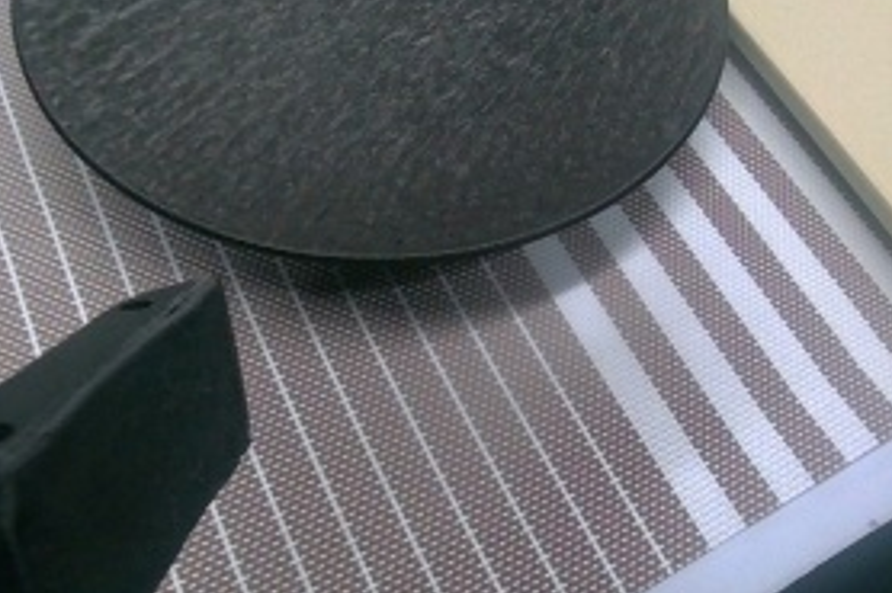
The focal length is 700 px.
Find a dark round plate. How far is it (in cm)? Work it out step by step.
Pixel: (338, 116)
Edge pixels: (52, 120), (694, 120)
Size in pixels = 694 - 52 = 642 px
Real size ≈ 17.3 cm
Distance from the camera = focal length · real size / size in pixels = 700 · 17.3 / 642 = 18.9 cm
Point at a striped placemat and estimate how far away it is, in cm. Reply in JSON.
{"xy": [547, 408], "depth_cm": 18.3}
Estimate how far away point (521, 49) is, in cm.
21.6
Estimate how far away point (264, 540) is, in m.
0.163
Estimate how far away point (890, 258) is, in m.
0.213
